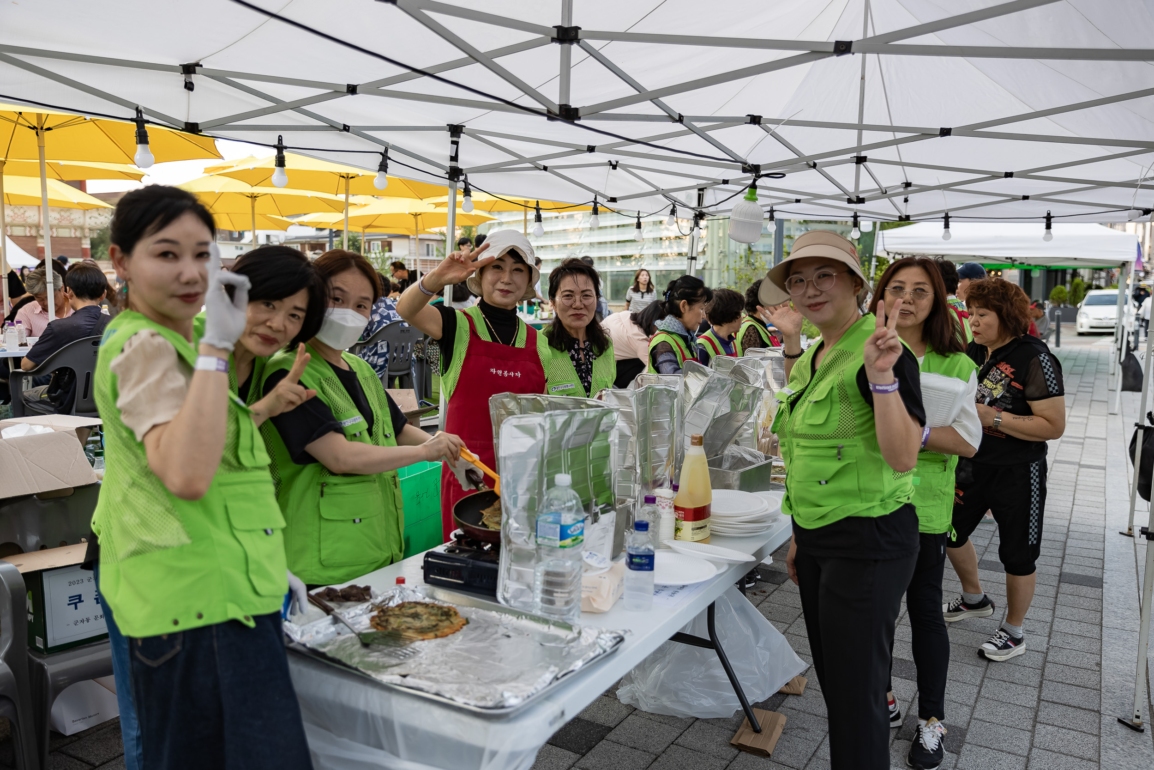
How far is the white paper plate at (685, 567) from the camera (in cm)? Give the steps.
Opposite edges: (654, 567), (716, 570)
True size ~ 17.1 cm
Size in pixels = sqrt((716 - 654)**2 + (570 - 567)**2) = 62 px
Focal length ~ 750 px
Depth = focal length * true size / size in pixels = 750 * 17.1 / 62 = 206.9 cm
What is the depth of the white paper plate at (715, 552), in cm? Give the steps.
Opposite edges: (665, 542), (755, 560)
True size ~ 27.1 cm
Size in pixels = sqrt((755 - 665)**2 + (560 - 542)**2) = 92 px
Depth = focal length * true size / size in pixels = 750 * 27.1 / 92 = 220.9 cm
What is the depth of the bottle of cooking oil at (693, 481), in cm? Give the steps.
Opposite edges: (696, 434), (690, 541)
True size ~ 33.5 cm
Size in pixels = sqrt((696 - 690)**2 + (541 - 434)**2) = 107 px
Depth = focal length * true size / size in pixels = 750 * 33.5 / 107 = 234.8 cm
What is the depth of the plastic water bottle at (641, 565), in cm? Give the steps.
Opposite edges: (641, 520), (638, 610)
True size ~ 21.8 cm
Size in pixels = sqrt((641 - 638)**2 + (610 - 520)**2) = 90 px
Depth = focal length * true size / size in pixels = 750 * 21.8 / 90 = 181.7 cm
